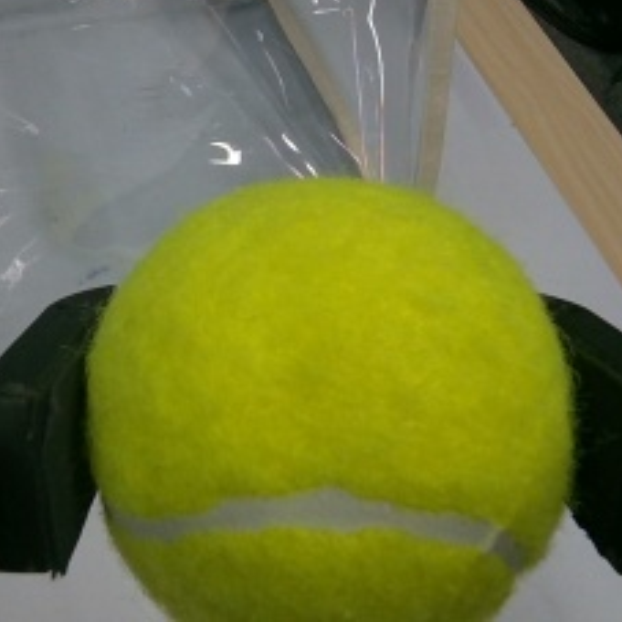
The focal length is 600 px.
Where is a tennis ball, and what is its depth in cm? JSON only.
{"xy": [330, 374], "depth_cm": 6.2}
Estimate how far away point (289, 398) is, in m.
0.062
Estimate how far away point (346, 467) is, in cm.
6.0
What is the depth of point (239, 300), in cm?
6.6
